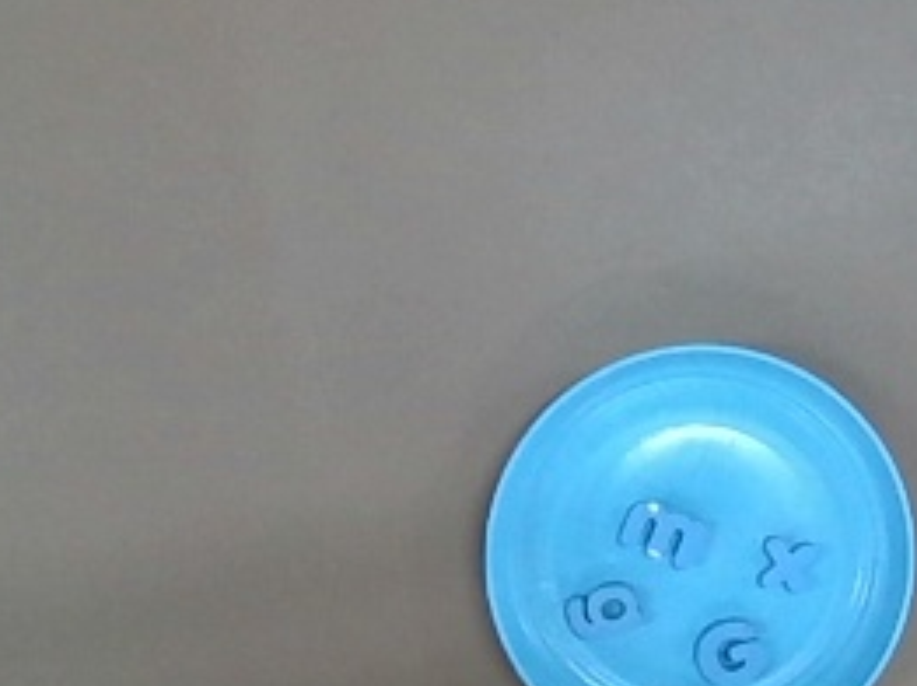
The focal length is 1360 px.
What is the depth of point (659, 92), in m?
0.637
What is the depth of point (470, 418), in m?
0.642
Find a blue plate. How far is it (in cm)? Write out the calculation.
Pixel: (698, 425)
Edges: (483, 536), (915, 579)
Size in the image = √((915 − 483)² + (579 − 536)²) = 434 px
Actual size ≈ 20.0 cm
Depth = focal length × actual size ÷ size in the image = 1360 × 20.0 ÷ 434 = 62.7 cm
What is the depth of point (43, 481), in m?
0.639
